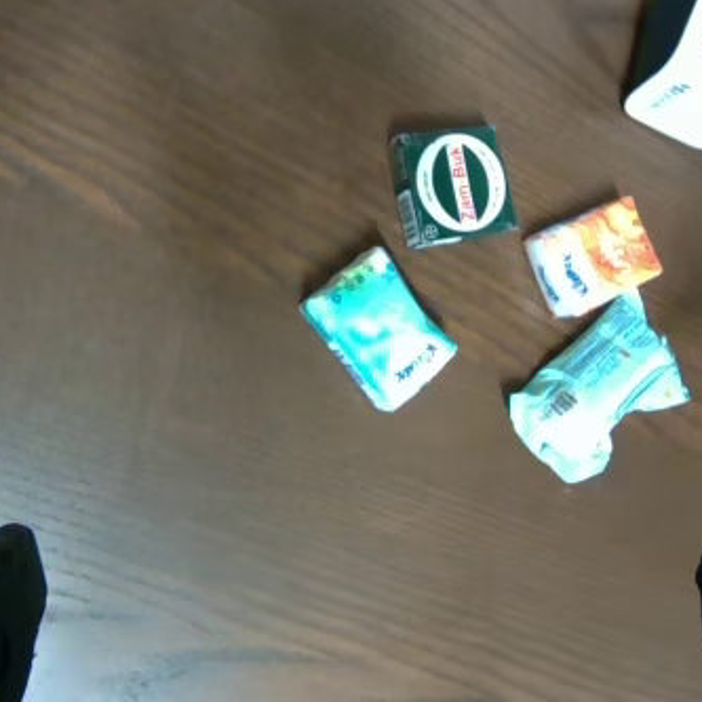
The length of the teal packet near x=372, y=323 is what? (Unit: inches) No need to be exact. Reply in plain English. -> It's 3 inches long.
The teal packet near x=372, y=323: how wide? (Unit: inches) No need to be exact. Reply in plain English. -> About 2 inches across.
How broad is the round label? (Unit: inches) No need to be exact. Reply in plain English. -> Roughly 2 inches.
